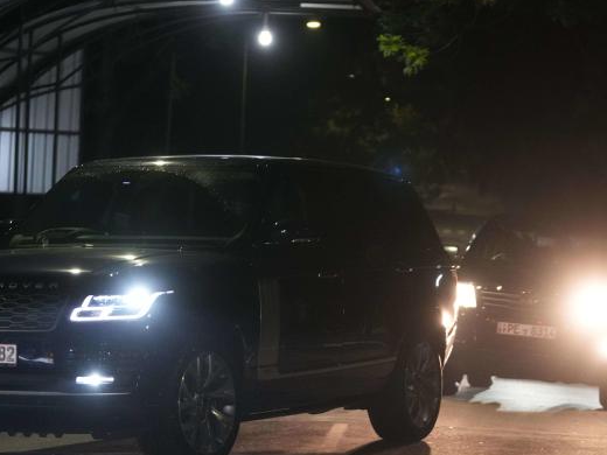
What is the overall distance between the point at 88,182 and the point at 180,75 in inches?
1360

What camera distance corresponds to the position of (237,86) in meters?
48.7

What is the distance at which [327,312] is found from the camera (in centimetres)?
1231

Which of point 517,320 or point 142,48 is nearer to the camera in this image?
point 517,320

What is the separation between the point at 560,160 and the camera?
41.9 m

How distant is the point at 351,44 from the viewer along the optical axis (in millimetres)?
52327

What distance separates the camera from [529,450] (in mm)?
12828

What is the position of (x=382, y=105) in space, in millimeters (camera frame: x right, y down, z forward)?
(2451, -3800, 61820)

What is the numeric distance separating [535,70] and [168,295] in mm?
28015

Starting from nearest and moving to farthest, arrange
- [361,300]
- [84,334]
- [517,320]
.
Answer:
[84,334] < [361,300] < [517,320]

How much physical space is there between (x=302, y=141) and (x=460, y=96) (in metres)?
29.2

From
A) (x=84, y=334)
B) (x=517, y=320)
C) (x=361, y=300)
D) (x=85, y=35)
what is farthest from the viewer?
(x=85, y=35)

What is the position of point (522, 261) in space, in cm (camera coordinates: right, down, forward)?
(194, 31, 1765)

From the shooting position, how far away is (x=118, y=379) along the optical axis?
10.5 meters

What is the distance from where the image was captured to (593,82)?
118ft

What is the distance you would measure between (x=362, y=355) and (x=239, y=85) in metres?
36.6

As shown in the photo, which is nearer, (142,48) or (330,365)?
(330,365)

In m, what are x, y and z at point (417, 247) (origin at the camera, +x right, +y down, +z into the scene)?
(0.79, 0.14, 13.72)

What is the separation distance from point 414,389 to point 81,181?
8.79 ft

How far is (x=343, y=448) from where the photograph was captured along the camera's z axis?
12735 millimetres

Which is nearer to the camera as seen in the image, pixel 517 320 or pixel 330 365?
pixel 330 365

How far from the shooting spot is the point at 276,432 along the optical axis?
13653mm

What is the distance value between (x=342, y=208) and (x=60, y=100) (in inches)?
957
